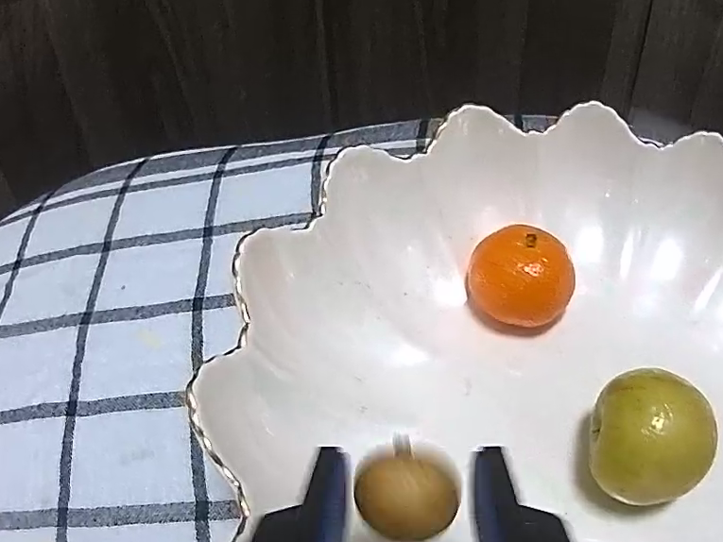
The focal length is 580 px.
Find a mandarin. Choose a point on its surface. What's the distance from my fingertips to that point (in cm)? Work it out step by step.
Where the fingertips would meet: pixel (407, 467), depth ≈ 13.1 cm
Mandarin: pixel (518, 268), depth ≈ 23.4 cm
Forward = object depth - fingertip depth = 23.4 - 13.1 = 10.3 cm
Right of the fingertips ≈ 4.5 cm
Down from the fingertips ≈ -5.4 cm
Total distance = √(forward² + right² + down²) = √(10.3² + 4.5² + (-5.4)²) = 12.5 cm
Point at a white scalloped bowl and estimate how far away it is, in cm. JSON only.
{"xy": [707, 277], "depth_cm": 25.5}
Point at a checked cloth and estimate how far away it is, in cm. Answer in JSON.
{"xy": [25, 460], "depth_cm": 20.7}
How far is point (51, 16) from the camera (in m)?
0.367
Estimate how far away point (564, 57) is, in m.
0.500
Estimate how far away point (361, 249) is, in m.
0.239
